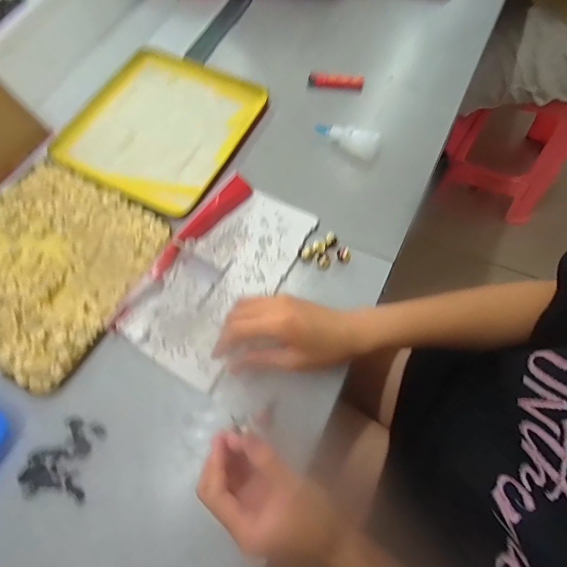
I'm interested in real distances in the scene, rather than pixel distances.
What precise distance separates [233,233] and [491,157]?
37.72 inches

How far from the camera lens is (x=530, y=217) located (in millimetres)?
1235

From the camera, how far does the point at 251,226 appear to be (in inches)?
17.66

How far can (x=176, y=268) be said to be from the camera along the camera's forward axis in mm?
424

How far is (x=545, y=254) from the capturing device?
131.9cm

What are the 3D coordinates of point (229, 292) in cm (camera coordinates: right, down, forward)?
(-6.2, 1.1, 41.9)

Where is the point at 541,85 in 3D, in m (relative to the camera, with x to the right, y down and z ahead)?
(0.581, -0.446, 0.818)

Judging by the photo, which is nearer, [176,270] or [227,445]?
[227,445]

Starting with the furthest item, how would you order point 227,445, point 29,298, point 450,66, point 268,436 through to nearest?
point 450,66 > point 29,298 > point 268,436 > point 227,445

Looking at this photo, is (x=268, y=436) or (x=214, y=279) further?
(x=214, y=279)

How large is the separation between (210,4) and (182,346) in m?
0.627

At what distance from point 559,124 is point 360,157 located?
0.766m

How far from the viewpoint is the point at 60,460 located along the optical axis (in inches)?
14.38

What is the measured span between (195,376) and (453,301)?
274 millimetres

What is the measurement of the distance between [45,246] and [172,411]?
0.266m

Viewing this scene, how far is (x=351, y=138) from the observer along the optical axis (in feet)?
1.559

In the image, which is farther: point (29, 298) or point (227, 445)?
point (29, 298)

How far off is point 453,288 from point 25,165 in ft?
4.202

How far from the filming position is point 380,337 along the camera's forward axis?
13.44 inches

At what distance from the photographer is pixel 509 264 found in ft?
4.452

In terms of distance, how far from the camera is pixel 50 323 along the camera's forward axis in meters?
0.399

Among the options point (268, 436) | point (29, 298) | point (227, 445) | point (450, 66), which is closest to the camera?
point (227, 445)

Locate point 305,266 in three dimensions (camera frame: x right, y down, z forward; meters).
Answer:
(0.025, -0.020, 0.426)
